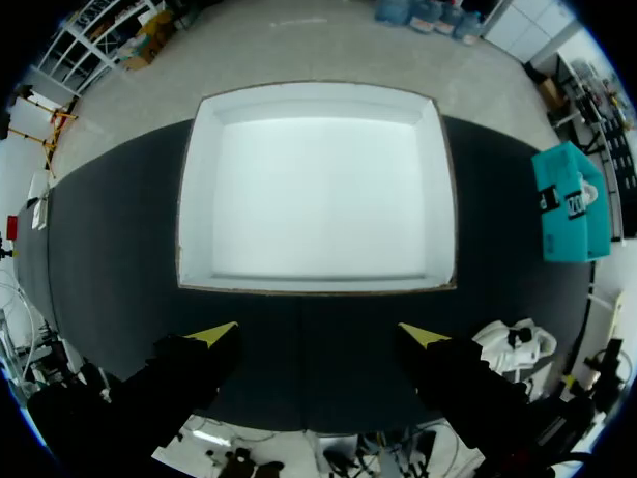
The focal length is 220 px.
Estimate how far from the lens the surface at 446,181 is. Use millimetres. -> 265
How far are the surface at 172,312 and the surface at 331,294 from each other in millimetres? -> 334
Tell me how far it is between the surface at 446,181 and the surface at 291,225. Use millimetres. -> 247
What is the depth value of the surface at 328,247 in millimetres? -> 348
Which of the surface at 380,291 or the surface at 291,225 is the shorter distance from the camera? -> surface at 380,291
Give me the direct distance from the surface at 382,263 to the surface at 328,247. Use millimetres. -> 93
